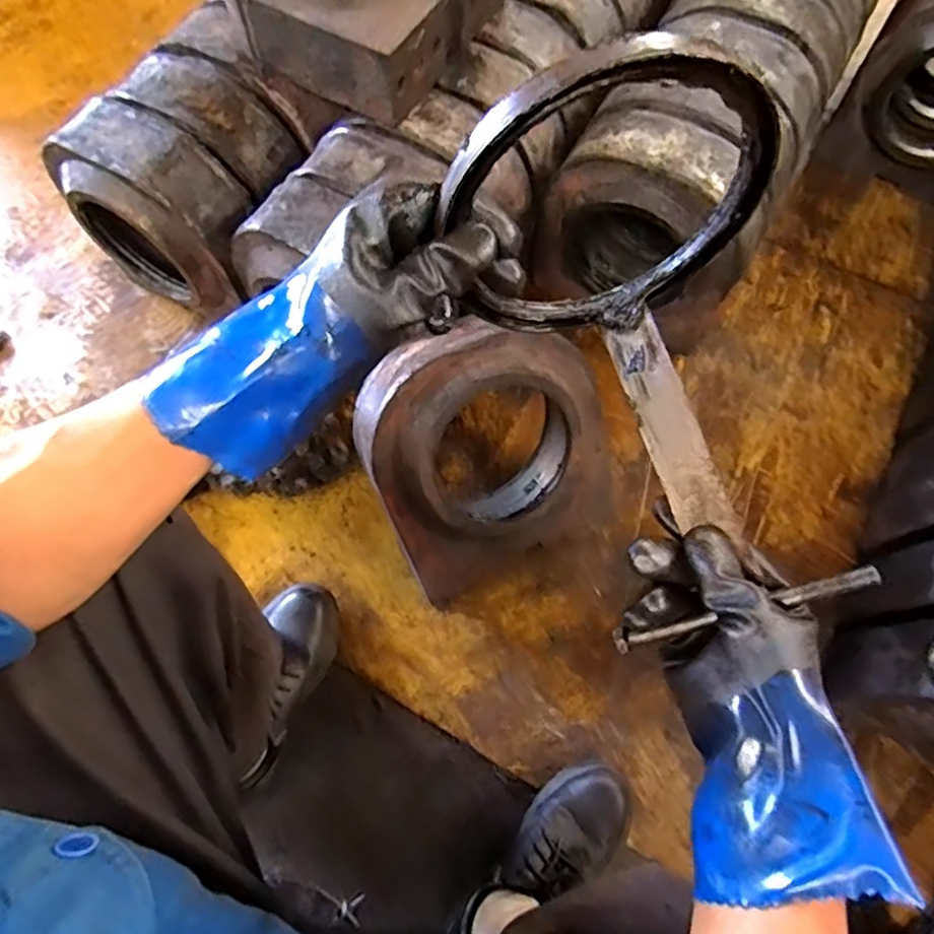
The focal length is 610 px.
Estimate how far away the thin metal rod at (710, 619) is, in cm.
37.9
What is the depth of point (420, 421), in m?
0.724
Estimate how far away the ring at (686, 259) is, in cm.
36.9
